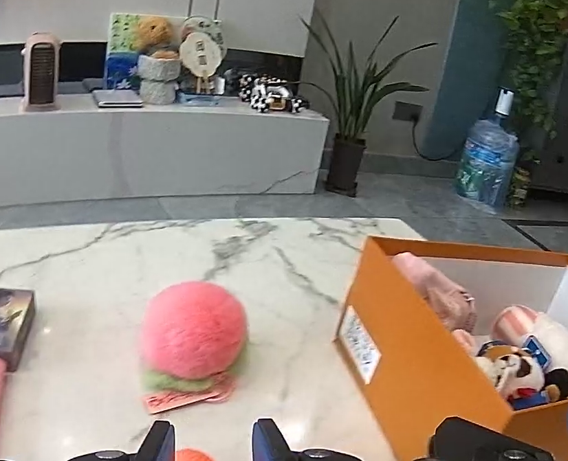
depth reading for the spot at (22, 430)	0.3 metres.
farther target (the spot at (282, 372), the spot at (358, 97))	The spot at (358, 97).
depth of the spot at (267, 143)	1.8 metres.
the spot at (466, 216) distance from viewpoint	2.2 metres.
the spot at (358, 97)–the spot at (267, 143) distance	0.4 metres.
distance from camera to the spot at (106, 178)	1.6 metres.
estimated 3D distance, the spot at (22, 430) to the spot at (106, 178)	1.4 metres.
